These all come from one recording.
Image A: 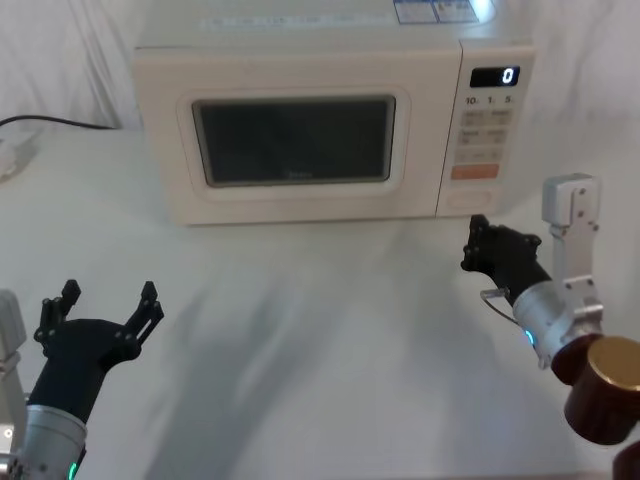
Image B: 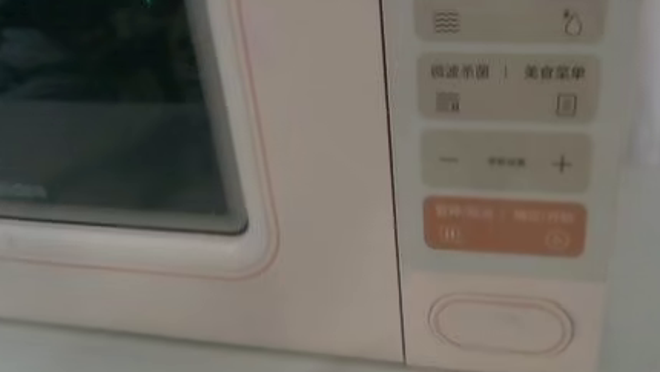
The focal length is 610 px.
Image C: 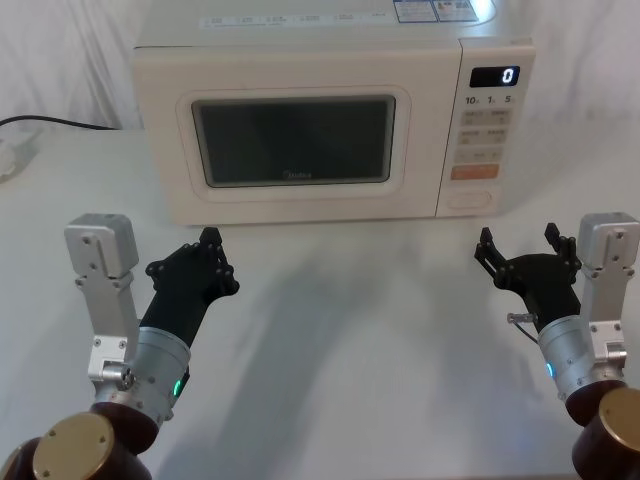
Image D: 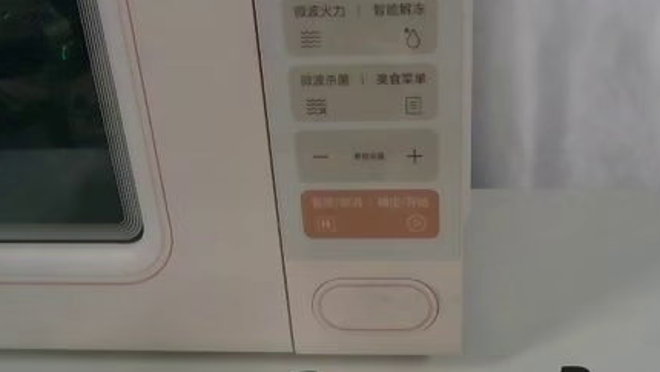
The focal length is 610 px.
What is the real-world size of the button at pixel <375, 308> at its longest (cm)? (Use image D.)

It's about 5.8 centimeters long.

